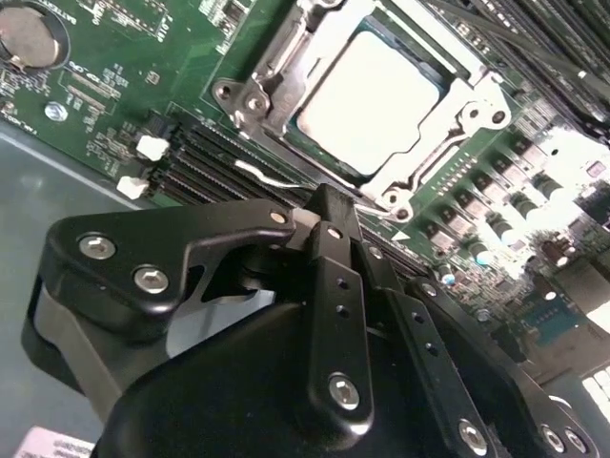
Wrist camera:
The camera is separated from the cpu at 370,95 by 141 mm.
The spot at pixel 441,402 has a depth from the camera of 68 mm.
Relative to the camera, the spot at pixel 602,85 sits at a depth of 142 mm.
The distance from the camera to the spot at pixel 392,73 comes out to 136 mm.
In the depth comparison of the spot at pixel 425,281 and the spot at pixel 468,426, the closer one is the spot at pixel 468,426.
Of the spot at pixel 574,158 and the spot at pixel 414,281, the shallower in depth is the spot at pixel 414,281.
Measured point to point, the spot at pixel 468,426 and the cpu at 370,95 are 113 mm apart.
